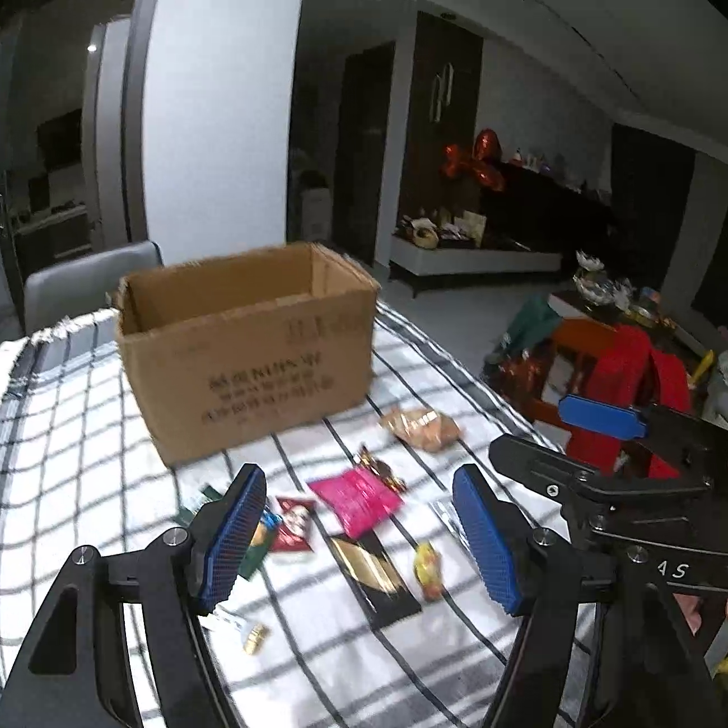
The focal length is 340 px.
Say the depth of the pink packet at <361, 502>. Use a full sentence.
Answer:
The pink packet at <361, 502> lies at roughly 26.7 cm from the camera.
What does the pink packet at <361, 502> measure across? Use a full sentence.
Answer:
The pink packet at <361, 502> is roughly 4.6 cm across.
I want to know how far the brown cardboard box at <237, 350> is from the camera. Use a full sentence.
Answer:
The brown cardboard box at <237, 350> is at a depth of 26.5 cm.
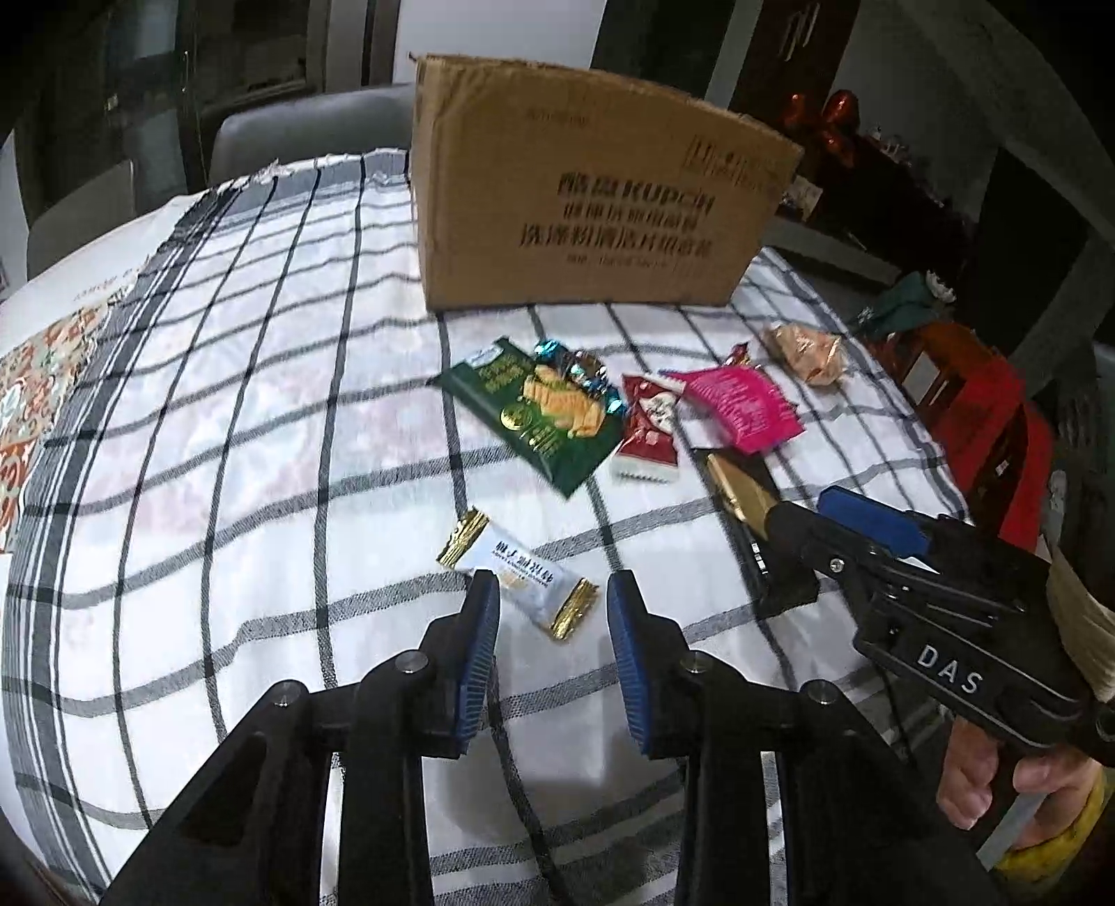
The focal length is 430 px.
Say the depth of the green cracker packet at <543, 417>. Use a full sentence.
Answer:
The green cracker packet at <543, 417> lies at roughly 19.6 cm from the camera.
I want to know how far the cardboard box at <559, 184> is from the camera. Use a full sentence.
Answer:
The cardboard box at <559, 184> is at a depth of 18.6 cm.
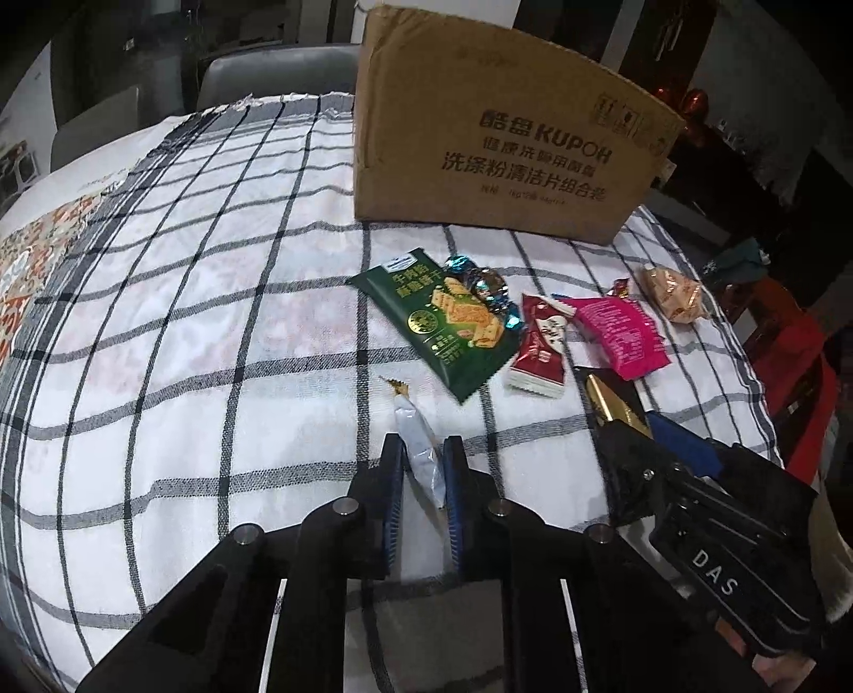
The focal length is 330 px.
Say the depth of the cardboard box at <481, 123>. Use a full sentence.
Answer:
The cardboard box at <481, 123> lies at roughly 15.3 cm from the camera.
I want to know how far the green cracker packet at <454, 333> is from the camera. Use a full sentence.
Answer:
The green cracker packet at <454, 333> is at a depth of 15.9 cm.
